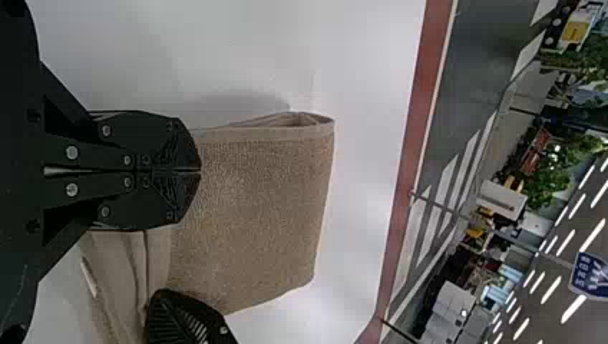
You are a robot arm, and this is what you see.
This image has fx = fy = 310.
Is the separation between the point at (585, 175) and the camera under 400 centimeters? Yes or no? No
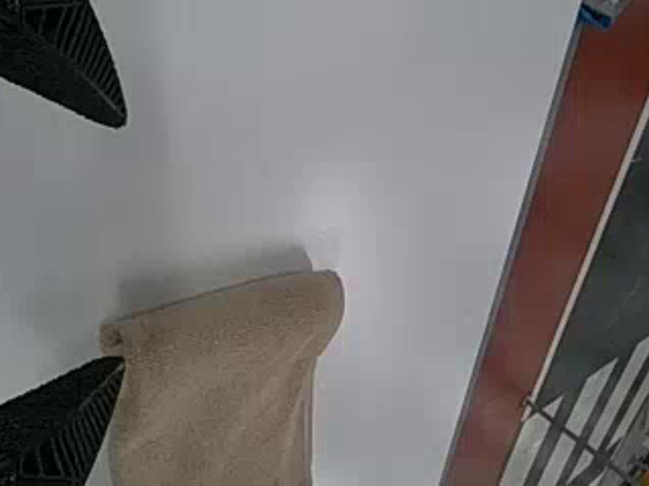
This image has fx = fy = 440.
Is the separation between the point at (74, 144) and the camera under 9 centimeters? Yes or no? No
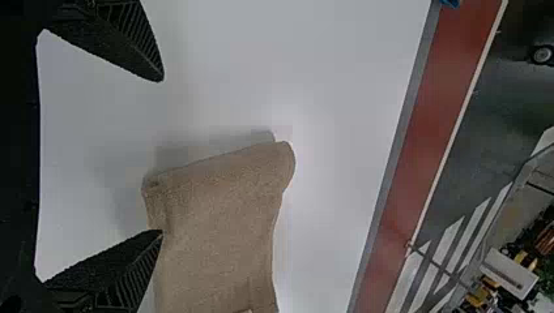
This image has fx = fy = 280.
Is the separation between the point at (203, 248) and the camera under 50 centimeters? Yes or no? Yes
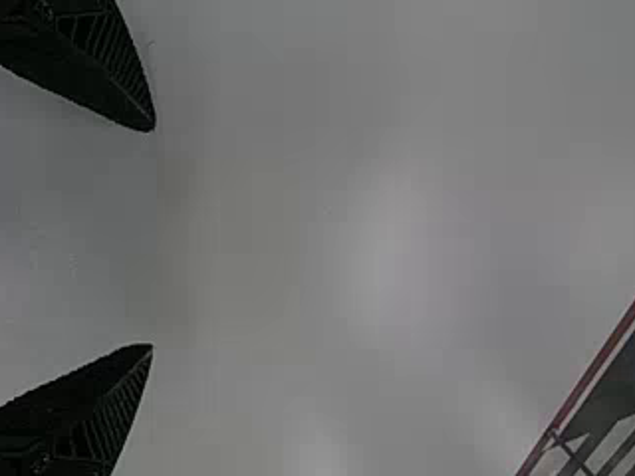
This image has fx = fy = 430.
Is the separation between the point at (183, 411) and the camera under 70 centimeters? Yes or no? Yes
